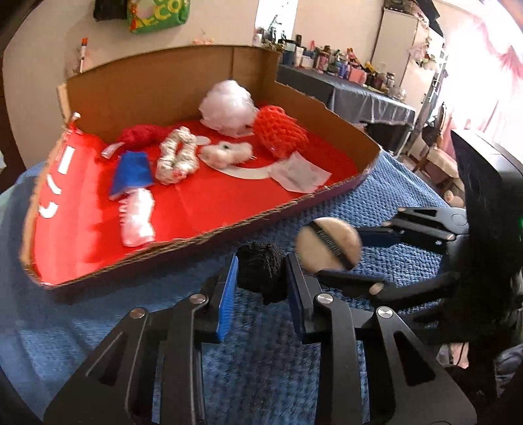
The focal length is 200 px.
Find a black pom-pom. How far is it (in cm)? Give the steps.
Location: (260, 273)
Edge pixels: (260, 243), (262, 296)
Size in pixels = √((262 - 260)² + (296 - 243)²) = 53 px
Real size ≈ 3.3 cm
Distance from the camera = focal length × real size / size in pixels = 200 × 3.3 / 53 = 12.5 cm
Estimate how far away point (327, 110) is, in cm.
24.5
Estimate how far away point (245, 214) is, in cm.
19.0
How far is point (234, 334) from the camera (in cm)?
12.0
